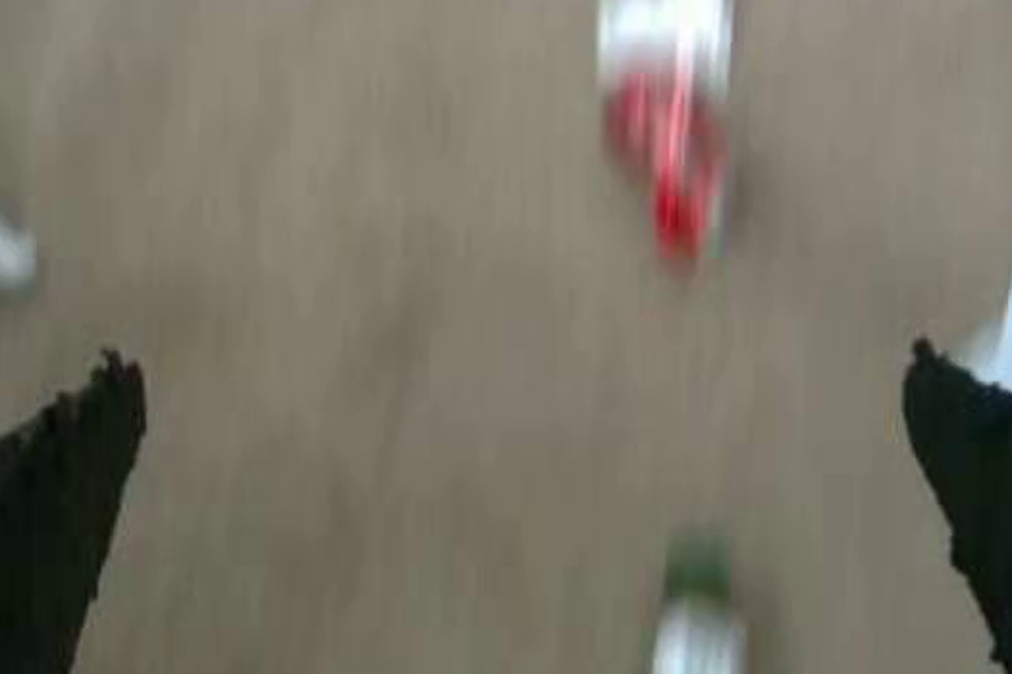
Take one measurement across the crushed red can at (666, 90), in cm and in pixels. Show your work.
Real size ~ 9.4 cm
Edges: (600, 90), (727, 90)
Apparent size = 727 - 600 = 127 px
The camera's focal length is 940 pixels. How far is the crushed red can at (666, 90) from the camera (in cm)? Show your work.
Depth = focal length * real size / apparent size = 940 * 9.4 / 127 = 69.6 cm
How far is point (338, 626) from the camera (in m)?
0.65
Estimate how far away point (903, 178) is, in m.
0.63
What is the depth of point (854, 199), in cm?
63.6
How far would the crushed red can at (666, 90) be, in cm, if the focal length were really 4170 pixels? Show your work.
Depth = focal length * real size / apparent size = 4170 * 9.4 / 127 = 308.6 cm
